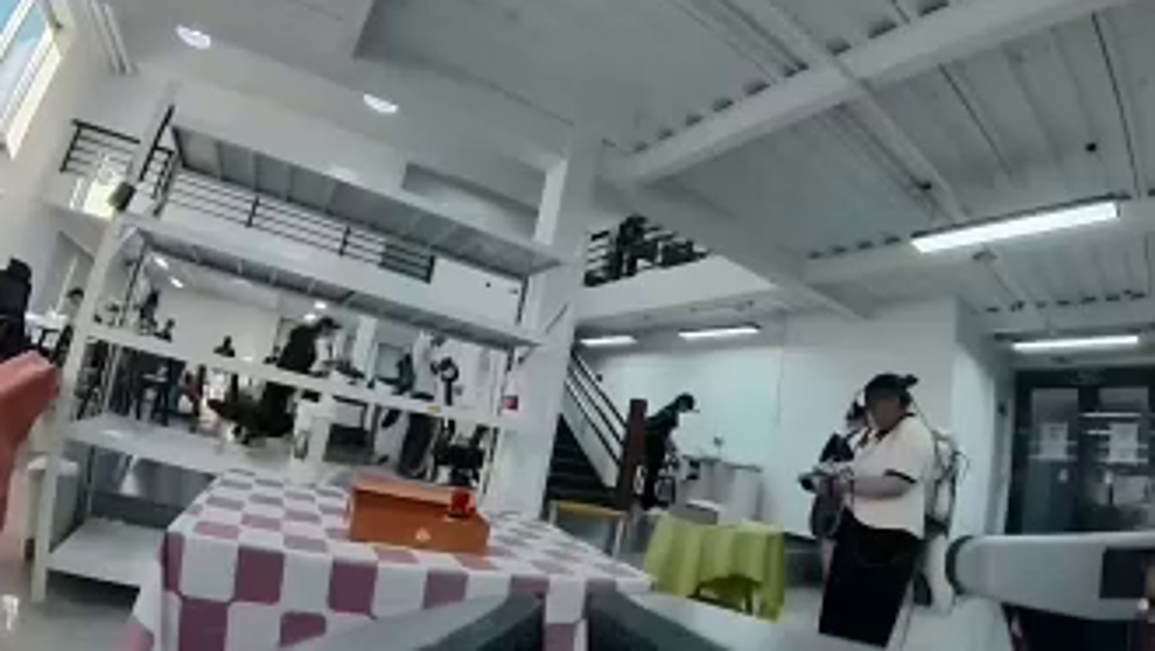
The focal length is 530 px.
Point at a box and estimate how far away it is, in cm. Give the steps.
Location: (432, 526)
Opposite edges: (352, 507), (488, 525)
Span in pixels = √((488 - 352)² + (525 - 507)²) = 137 px
Physical span ≈ 22.8 cm
Depth = focal length · physical span / span in pixels = 530 · 22.8 / 137 = 88.2 cm
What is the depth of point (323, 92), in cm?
646.3
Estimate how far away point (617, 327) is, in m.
6.29
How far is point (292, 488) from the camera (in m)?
1.06
